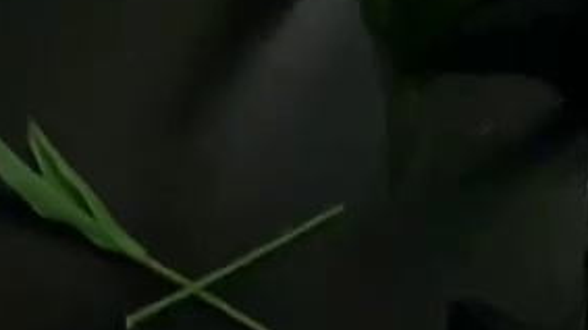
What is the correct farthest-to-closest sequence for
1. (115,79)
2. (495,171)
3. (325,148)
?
(495,171)
(325,148)
(115,79)

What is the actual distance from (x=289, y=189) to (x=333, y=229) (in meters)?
0.041

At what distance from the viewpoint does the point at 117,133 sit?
41.5 centimetres

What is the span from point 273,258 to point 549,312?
250 millimetres

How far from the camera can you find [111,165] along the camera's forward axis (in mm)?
401

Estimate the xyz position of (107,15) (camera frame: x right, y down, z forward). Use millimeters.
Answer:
(-128, -102, 456)

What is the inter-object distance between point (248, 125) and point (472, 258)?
0.670 ft

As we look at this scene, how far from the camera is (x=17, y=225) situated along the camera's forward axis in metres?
0.353

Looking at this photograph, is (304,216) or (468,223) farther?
(468,223)

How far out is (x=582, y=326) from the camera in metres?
0.558

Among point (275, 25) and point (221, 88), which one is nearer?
point (221, 88)

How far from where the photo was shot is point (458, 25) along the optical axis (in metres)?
0.249

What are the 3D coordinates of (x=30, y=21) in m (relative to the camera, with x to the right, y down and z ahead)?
(-0.168, -0.091, 0.421)

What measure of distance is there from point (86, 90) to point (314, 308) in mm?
201

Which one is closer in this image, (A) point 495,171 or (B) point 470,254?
(B) point 470,254

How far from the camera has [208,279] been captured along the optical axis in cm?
39.6

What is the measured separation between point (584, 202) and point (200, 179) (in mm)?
391

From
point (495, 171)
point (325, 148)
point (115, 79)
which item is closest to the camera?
point (115, 79)

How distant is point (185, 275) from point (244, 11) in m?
0.230

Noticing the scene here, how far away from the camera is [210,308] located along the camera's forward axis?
1.280 feet

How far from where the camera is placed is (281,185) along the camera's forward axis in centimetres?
46.4

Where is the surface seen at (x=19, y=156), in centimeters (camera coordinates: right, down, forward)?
(-15.7, -0.5, 37.4)

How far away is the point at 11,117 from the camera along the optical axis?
0.382m
